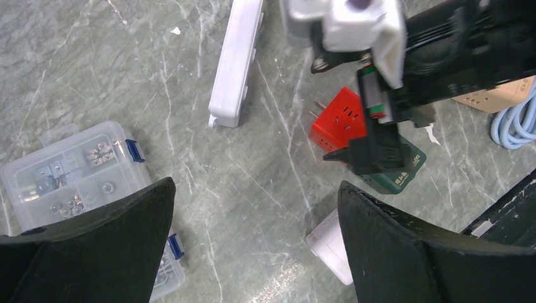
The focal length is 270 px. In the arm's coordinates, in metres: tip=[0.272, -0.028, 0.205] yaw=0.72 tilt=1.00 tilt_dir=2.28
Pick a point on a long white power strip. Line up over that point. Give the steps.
Long white power strip: pixel (229, 89)
Spot straight below the gripper: (261, 185)
Error right in the image ≈ -0.032 m
Error up in the image ≈ 0.094 m
Image right, in the arm's axes = (cos(yaw), sin(yaw)) = (cos(0.72), sin(0.72)) = (0.752, 0.659)
Image up, in the arm's axes = (-sin(yaw), cos(yaw)) = (-0.659, 0.752)
Move = error right × image right + error up × image up = -0.032 × (0.752, 0.659) + 0.094 × (-0.659, 0.752) = (-0.086, 0.050) m
Target = tip + move = (0.272, -0.028) + (-0.086, 0.050) = (0.186, 0.022) m
Length of the move = √((-0.086)² + 0.050²) = 0.099 m
Lined up already (within 0.02 m)? 0.099 ≥ 0.02, so no
